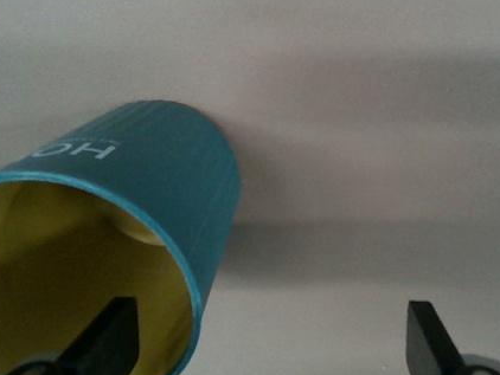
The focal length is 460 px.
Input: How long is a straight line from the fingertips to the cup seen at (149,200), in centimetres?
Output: That's about 6.5 cm.
